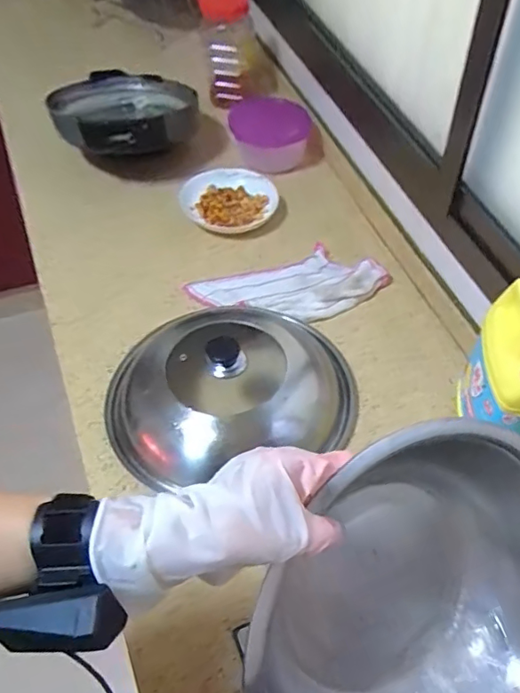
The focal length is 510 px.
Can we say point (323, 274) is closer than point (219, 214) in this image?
Yes

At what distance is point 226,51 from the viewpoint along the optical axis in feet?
4.103

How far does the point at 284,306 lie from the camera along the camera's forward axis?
88.5 cm

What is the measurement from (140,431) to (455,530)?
0.476m

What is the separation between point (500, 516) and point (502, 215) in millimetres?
505

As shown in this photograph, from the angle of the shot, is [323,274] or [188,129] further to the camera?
[188,129]

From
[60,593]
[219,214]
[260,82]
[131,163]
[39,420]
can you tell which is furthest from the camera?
[39,420]

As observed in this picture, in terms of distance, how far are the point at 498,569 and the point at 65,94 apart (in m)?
1.185

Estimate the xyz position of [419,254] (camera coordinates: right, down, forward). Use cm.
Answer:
(29.1, -15.0, 93.0)

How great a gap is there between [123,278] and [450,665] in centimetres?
78.4

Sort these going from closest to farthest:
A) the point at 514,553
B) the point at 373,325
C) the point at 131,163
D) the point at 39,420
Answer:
the point at 514,553 < the point at 373,325 < the point at 131,163 < the point at 39,420

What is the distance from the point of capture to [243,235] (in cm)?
100.7

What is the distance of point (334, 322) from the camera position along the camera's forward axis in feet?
2.826

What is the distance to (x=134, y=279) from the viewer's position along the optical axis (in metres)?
0.959

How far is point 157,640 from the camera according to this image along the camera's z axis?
1.783ft

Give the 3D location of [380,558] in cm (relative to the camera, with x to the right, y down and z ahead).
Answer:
(12.9, 22.7, 49.7)

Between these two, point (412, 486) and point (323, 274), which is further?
point (323, 274)

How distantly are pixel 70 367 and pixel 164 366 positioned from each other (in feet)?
0.555

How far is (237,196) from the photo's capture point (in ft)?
3.434

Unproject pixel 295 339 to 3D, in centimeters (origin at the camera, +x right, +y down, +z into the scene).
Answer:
(6.0, 0.1, 77.4)

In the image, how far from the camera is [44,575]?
1.010 feet

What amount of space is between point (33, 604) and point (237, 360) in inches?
16.97

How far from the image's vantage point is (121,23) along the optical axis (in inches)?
61.16
